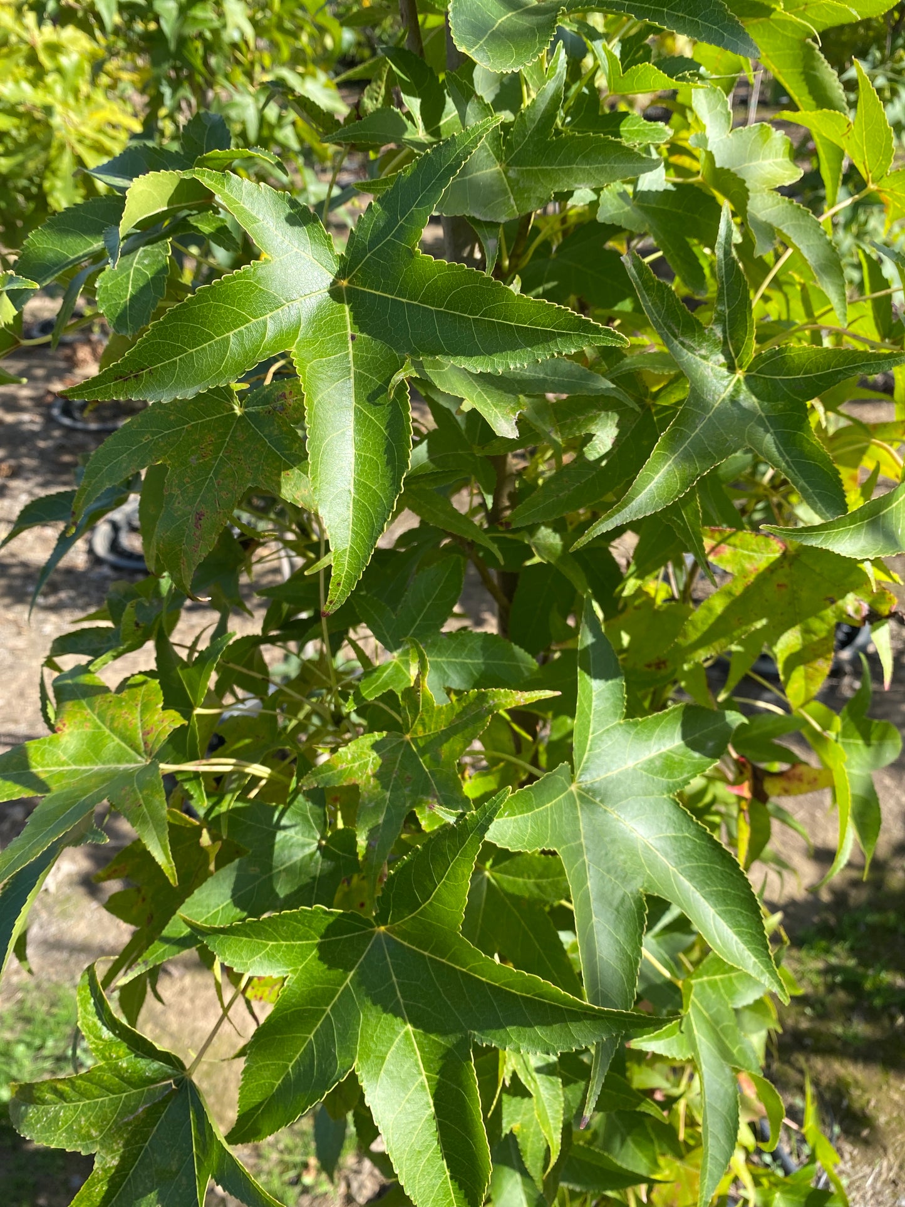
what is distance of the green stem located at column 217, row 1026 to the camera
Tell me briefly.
It's roughly 35.7 cm from the lens.
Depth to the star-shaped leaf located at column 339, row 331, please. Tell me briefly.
29.6 cm from the camera.
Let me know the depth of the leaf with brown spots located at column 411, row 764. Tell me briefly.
That's 33.6 cm.
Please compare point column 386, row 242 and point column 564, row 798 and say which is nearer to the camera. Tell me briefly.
It looks like point column 386, row 242 is nearer.
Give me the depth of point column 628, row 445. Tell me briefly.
I'd say 35.6 cm.
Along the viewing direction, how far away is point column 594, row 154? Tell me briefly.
Looks like 31.5 cm.
